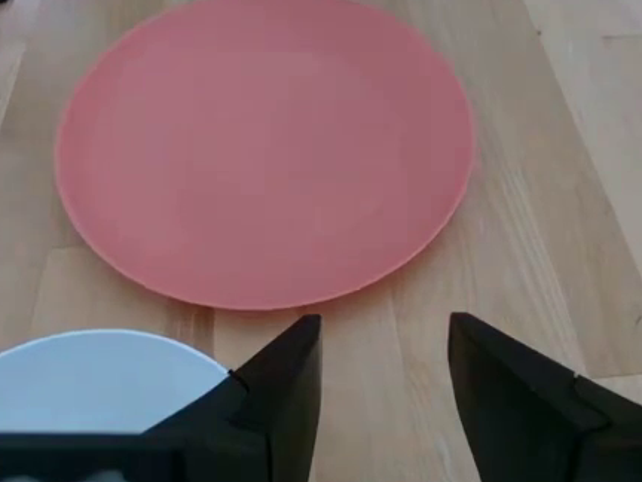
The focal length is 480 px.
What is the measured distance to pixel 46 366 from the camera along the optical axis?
0.187m

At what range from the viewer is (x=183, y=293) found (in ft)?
0.792

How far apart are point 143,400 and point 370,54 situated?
25.9 cm

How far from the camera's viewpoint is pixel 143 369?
190mm

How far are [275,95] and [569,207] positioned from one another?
201 mm

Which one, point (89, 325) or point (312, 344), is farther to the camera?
point (89, 325)

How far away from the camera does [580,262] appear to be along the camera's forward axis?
26.5 centimetres

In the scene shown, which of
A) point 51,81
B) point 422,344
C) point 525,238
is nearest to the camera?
point 422,344

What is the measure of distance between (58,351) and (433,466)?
0.166 meters

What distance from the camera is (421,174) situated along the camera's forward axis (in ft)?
0.899

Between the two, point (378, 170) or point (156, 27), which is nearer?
point (378, 170)

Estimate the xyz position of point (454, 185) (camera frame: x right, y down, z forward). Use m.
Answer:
(0.074, -0.031, 0.267)

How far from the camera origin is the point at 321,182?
291 mm

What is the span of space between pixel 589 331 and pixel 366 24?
0.798ft

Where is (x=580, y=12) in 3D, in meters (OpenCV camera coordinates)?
(0.205, -0.180, 0.372)

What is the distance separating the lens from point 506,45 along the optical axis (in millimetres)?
352

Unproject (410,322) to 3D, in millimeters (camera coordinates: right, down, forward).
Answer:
(47, 42, 248)

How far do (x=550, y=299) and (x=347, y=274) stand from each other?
0.112 m

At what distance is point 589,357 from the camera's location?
0.238 metres

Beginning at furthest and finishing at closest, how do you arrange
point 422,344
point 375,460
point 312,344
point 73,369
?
1. point 422,344
2. point 375,460
3. point 73,369
4. point 312,344

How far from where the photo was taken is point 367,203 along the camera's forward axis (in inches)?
10.84

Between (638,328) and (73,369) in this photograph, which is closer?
(73,369)

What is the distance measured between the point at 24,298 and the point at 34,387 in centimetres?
8.4
